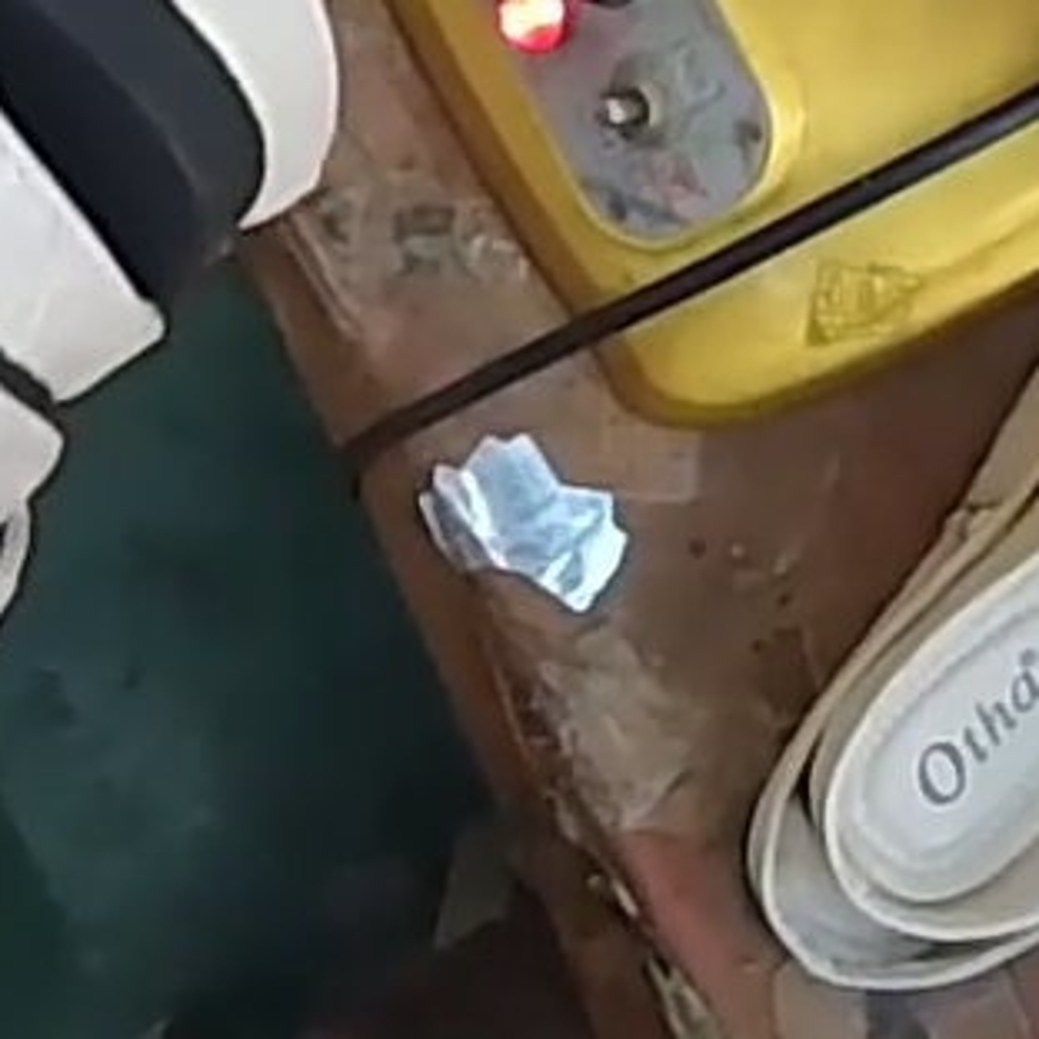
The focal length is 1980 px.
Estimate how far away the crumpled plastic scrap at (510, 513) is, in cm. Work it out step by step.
Edge pixels: (435, 465), (606, 588)
Real size ≈ 4.7 cm
Size in pixels = √((606 − 435)² + (588 − 465)²) = 211 px
Distance = focal length × real size / size in pixels = 1980 × 4.7 / 211 = 44.1 cm
